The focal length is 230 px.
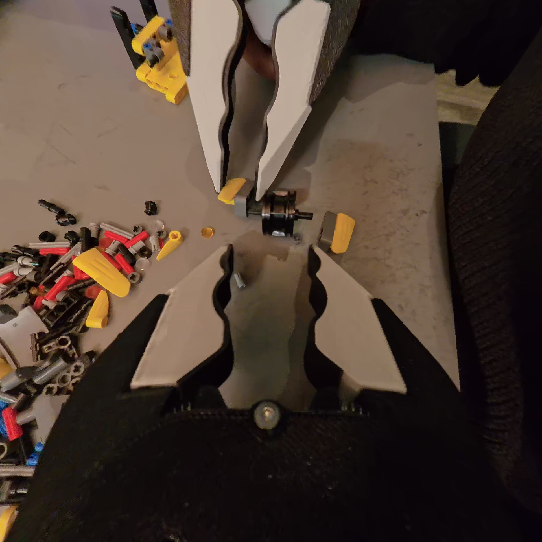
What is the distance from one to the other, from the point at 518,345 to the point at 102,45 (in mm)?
380

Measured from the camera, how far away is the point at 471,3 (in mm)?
189

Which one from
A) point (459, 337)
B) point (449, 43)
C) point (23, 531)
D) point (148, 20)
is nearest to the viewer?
point (23, 531)

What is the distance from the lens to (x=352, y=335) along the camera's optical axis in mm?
76

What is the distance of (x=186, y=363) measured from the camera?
0.067 m

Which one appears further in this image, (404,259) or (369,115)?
(369,115)

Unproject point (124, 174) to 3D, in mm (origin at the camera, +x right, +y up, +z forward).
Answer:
(-109, 72, 170)

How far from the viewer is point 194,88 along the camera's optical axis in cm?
13.0

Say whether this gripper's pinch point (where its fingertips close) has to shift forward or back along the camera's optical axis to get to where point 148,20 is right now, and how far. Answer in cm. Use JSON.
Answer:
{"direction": "forward", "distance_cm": 3.2}

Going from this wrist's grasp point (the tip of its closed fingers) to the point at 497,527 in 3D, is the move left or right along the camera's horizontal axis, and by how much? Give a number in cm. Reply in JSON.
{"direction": "right", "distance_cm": 4.0}

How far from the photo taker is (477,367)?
0.145 m

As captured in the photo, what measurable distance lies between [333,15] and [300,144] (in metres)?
0.082

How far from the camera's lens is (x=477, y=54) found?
22.2 cm

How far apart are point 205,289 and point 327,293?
51 millimetres

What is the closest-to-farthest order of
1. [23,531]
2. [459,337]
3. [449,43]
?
[23,531] → [459,337] → [449,43]

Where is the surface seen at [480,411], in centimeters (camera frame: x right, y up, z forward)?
(12.8, -8.6, 13.9)

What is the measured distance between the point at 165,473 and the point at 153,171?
7.30 inches

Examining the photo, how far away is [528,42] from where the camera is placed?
202 mm

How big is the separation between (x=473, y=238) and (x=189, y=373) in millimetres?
180

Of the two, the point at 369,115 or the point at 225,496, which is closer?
the point at 225,496

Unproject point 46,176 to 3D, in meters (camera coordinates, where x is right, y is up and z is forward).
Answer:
(-0.161, 0.068, 0.163)

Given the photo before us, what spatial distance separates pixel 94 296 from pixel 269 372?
11.9cm

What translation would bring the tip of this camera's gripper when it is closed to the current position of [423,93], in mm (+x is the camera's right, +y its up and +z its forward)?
(149, 158, 69)

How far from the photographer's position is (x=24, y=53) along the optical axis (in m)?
0.190

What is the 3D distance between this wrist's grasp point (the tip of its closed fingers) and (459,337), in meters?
0.147

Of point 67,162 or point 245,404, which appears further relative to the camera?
point 67,162

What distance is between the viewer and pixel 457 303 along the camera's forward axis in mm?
167
